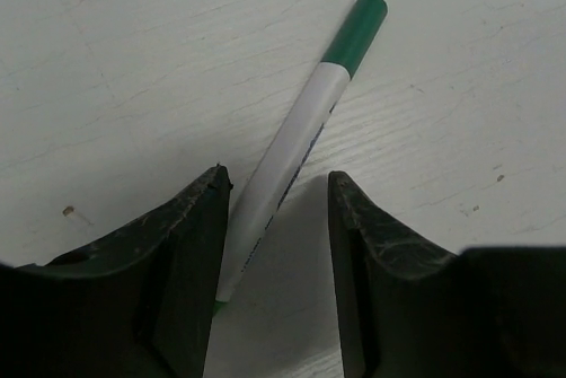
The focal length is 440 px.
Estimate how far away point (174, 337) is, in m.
0.082
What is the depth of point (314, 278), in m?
0.152
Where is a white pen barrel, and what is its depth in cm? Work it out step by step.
Location: (273, 177)
Edges: (256, 170), (288, 188)
Size in the image = sqrt((288 - 256)^2 + (188 - 170)^2) = 37 px
Actual size ≈ 1.3 cm
Distance from the camera = focal length * actual size / size in the image = 440 * 1.3 / 37 = 15.5 cm
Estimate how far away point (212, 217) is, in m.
0.118
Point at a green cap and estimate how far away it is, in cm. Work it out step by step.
Location: (345, 52)
Edges: (342, 24), (371, 41)
Size in the image = sqrt((371 - 342)^2 + (41 - 24)^2) = 34 px
Actual size ≈ 1.2 cm
Distance from the camera = focal length * actual size / size in the image = 440 * 1.2 / 34 = 15.5 cm
